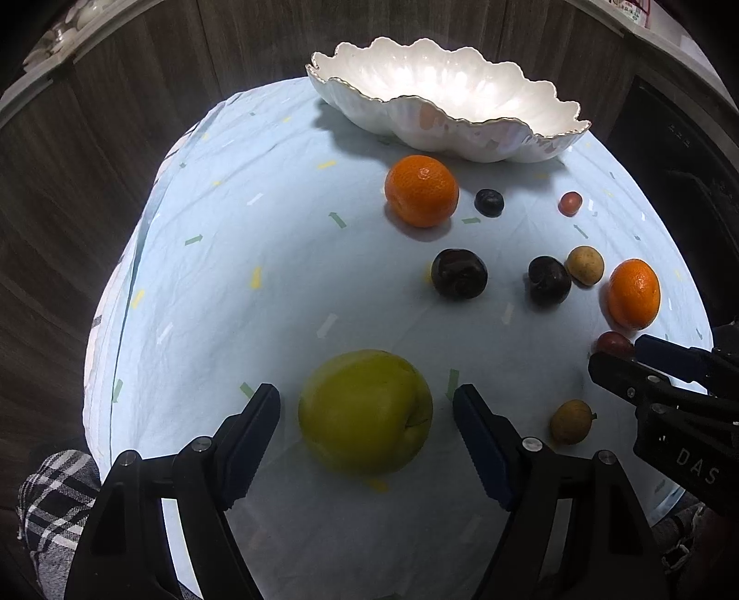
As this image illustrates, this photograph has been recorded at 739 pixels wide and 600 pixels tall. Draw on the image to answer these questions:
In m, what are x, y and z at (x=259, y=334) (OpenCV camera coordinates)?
(-0.054, 0.010, 0.137)

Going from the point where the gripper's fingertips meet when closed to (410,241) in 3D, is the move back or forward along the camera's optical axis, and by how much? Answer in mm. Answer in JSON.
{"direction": "forward", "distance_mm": 34}

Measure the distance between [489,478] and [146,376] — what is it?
172 mm

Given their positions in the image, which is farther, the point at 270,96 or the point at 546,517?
the point at 270,96

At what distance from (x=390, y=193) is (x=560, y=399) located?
15.0cm

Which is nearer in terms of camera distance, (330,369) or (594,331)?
(330,369)

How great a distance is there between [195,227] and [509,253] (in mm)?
216

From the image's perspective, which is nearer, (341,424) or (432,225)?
(341,424)

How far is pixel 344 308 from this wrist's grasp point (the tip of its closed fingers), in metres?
0.041

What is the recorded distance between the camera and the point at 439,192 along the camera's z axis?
0.468ft

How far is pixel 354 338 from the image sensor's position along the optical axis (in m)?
0.137

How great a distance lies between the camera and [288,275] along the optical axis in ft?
0.500

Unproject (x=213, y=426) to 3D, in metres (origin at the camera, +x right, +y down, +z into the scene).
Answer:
(-0.074, 0.054, 0.115)

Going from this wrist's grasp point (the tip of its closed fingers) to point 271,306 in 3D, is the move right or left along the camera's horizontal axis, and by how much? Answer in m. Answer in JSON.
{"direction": "left", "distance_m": 0.049}

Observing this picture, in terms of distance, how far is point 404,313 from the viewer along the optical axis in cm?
14.3

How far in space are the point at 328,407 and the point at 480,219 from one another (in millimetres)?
159

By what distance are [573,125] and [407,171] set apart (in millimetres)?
203

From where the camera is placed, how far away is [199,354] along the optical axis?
0.429 feet

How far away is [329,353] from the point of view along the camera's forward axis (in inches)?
5.26

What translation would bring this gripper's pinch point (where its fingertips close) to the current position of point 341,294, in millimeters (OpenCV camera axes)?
(-13, -45, 17)

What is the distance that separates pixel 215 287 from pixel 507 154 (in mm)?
218

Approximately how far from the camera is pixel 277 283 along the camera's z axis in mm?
150

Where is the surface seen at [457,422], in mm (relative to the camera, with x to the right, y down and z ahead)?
(39, 46, 109)

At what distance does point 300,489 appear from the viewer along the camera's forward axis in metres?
0.105

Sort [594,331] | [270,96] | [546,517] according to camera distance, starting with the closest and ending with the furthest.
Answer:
1. [546,517]
2. [594,331]
3. [270,96]

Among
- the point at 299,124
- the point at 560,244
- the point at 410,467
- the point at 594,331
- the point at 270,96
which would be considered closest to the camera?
the point at 410,467

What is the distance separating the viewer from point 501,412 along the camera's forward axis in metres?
0.119
